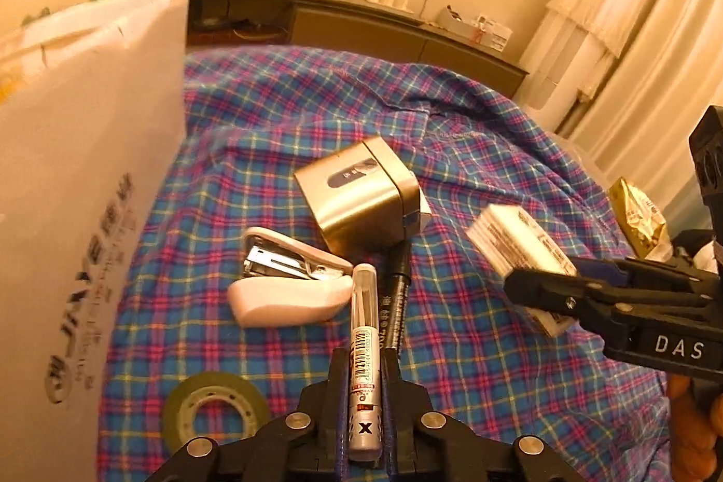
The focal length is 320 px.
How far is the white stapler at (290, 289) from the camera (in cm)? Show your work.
Real span: about 4.1 cm
Edge pixels: (280, 326), (303, 242)
Span in pixels = sqrt((303 - 280)^2 + (326 - 242)^2) = 87 px
Depth = focal length * real span / span in pixels = 320 * 4.1 / 87 = 15.1 cm
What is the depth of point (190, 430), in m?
0.110
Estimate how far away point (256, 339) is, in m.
0.147
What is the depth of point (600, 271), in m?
0.154
